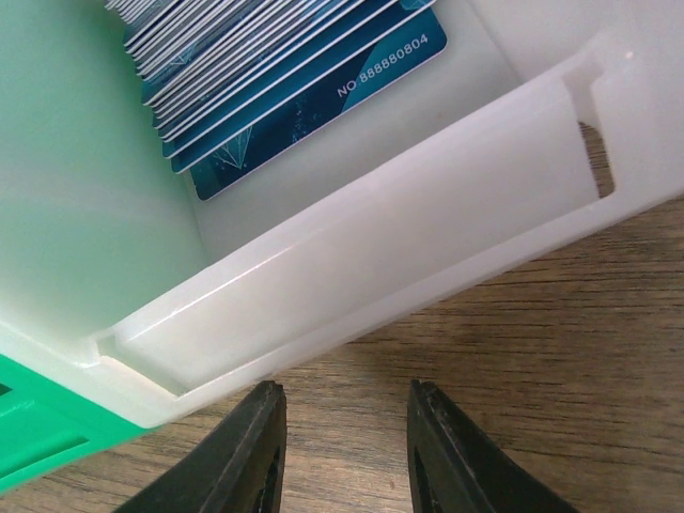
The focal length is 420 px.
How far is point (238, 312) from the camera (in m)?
0.078
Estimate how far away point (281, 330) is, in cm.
8.1
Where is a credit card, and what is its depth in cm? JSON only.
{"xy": [419, 40], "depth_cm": 10.7}
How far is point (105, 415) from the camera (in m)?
0.093
